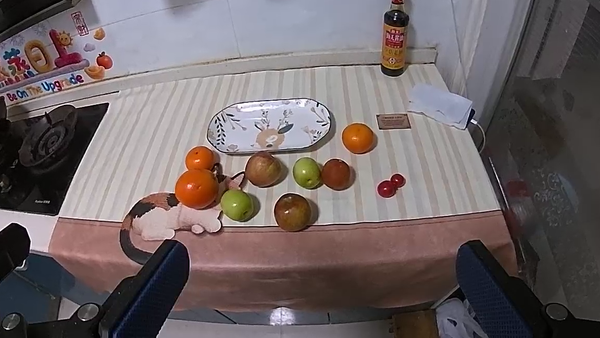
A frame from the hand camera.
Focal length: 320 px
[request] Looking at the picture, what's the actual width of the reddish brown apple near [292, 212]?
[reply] approx. 63 mm
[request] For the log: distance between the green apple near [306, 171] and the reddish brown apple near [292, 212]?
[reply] approx. 91 mm
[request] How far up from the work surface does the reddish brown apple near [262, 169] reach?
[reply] approx. 61 mm
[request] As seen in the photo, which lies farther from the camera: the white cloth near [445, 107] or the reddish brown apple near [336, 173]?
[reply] the white cloth
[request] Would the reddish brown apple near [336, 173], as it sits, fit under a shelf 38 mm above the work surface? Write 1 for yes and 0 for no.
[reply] 0
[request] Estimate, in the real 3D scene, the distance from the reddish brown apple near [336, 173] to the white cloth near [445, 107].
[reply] approx. 334 mm
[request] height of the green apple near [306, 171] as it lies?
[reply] approx. 48 mm
